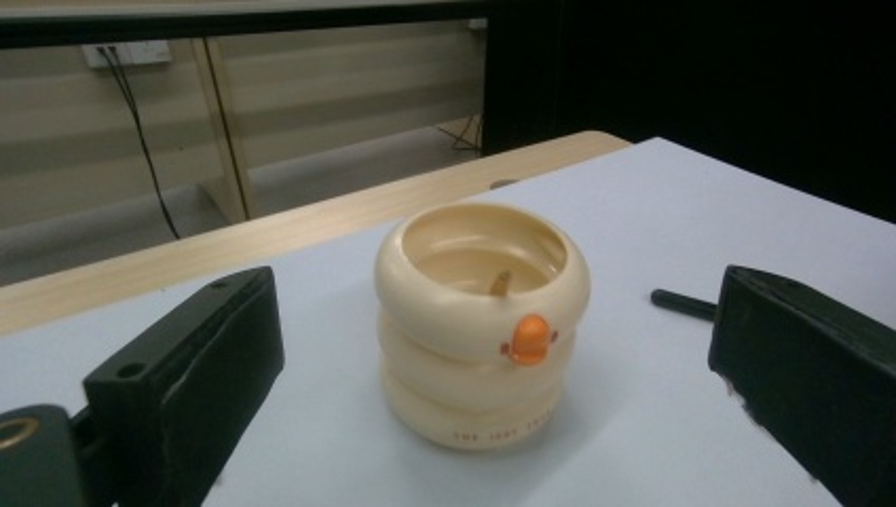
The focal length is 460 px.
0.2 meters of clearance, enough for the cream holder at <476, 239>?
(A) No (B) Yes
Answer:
(B)
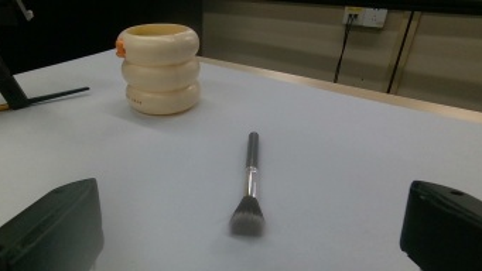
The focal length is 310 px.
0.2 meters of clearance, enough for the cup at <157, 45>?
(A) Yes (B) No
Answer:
(A)
